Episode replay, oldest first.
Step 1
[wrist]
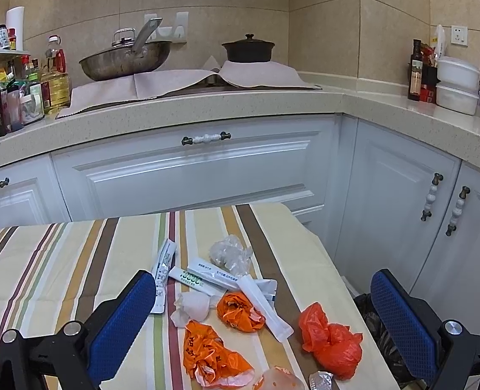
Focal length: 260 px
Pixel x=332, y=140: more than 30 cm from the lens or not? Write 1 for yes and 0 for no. 1
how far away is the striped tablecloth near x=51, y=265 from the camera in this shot About 37.9 cm
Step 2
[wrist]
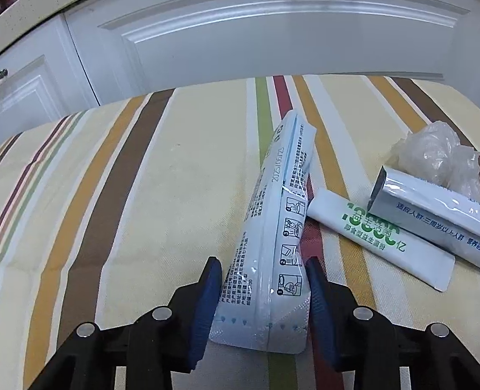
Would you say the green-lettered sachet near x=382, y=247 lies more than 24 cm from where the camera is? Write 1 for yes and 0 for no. 0
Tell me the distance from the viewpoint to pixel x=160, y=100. About 27.2 cm
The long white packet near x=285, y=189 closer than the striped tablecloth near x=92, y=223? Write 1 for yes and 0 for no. 1
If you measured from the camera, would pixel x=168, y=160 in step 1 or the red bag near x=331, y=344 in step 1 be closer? The red bag near x=331, y=344 in step 1
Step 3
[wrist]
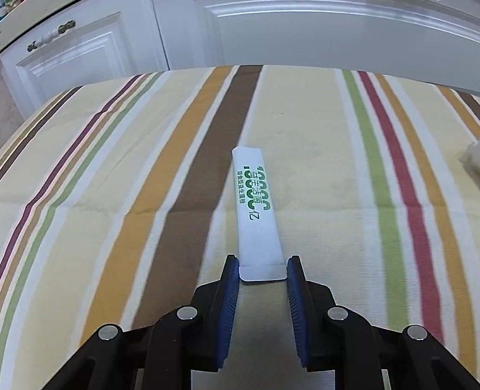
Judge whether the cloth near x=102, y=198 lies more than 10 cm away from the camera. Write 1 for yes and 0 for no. 1
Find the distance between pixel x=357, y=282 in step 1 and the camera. About 79.9 cm
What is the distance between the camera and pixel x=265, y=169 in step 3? About 17.3 cm
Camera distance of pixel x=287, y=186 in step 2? About 12.8 cm
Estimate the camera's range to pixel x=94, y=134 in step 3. About 24.5 cm
